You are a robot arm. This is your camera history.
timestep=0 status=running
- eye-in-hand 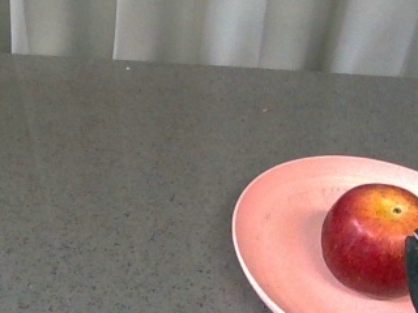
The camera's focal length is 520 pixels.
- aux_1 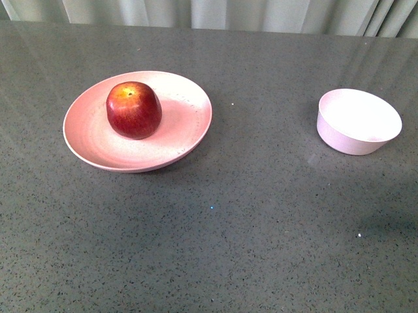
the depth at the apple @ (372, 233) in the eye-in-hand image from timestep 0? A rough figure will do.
About 372mm.

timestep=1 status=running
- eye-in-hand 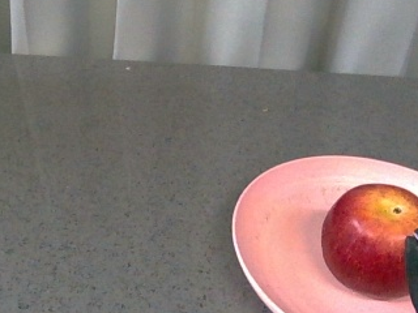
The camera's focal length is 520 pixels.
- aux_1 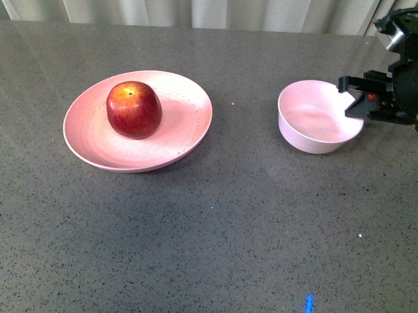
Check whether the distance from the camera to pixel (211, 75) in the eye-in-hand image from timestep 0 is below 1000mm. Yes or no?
Yes.

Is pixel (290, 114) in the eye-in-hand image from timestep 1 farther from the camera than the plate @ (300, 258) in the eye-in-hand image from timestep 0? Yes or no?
Yes.

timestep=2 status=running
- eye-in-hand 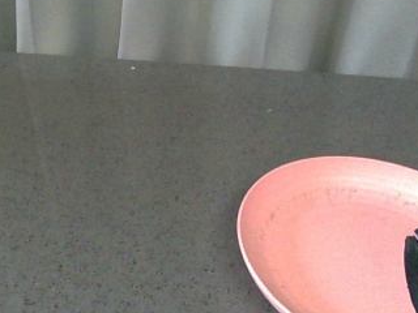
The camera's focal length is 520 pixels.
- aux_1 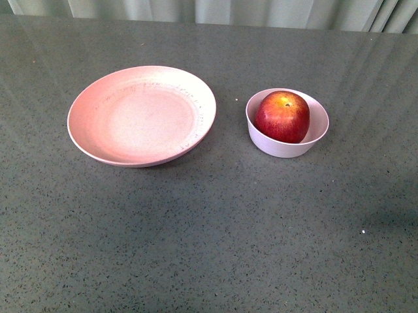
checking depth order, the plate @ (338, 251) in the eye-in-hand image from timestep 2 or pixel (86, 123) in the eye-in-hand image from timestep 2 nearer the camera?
The plate @ (338, 251) in the eye-in-hand image from timestep 2.

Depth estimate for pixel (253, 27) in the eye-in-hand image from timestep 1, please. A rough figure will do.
About 710mm.

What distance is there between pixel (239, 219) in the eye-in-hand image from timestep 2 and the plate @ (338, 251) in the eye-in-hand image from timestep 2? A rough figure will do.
About 86mm.

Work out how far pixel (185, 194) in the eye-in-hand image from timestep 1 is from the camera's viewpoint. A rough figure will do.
About 493mm.

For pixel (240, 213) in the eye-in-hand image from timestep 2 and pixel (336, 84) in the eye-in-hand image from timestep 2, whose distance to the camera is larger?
Pixel (336, 84) in the eye-in-hand image from timestep 2.

